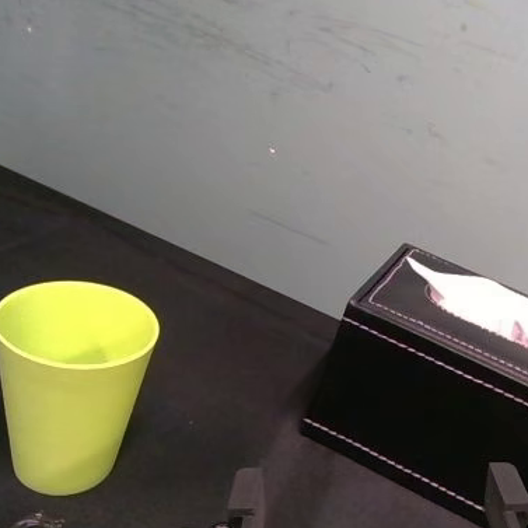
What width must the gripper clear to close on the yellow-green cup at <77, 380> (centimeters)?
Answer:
5.5 cm.
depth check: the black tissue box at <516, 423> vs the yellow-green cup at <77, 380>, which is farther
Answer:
The black tissue box.
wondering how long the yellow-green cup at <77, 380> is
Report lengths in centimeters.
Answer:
9.5 cm.
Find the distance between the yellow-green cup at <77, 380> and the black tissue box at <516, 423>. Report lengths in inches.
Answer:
8.2 in.
